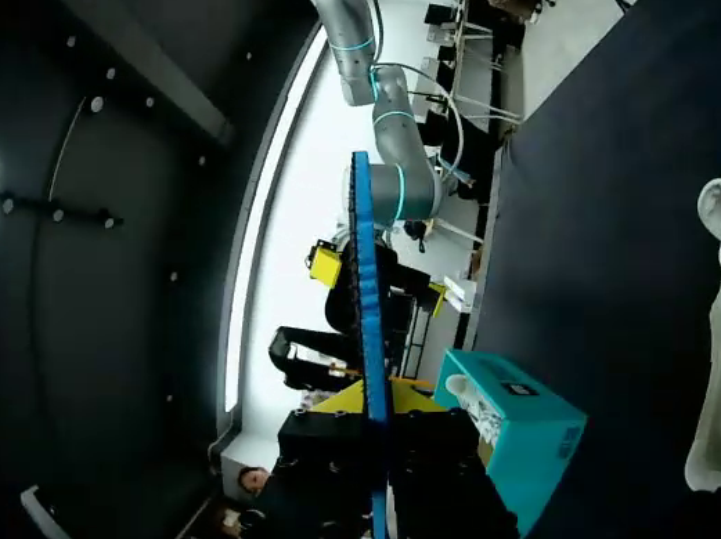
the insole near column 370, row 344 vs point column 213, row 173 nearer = insole near column 370, row 344
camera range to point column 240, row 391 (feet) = 11.0
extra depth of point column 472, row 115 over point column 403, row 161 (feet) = 8.0
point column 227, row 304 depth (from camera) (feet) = 9.6
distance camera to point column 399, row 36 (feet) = 10.5
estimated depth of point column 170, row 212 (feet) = 8.4
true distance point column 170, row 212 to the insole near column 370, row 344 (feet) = 10.6
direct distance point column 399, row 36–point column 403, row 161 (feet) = 13.8
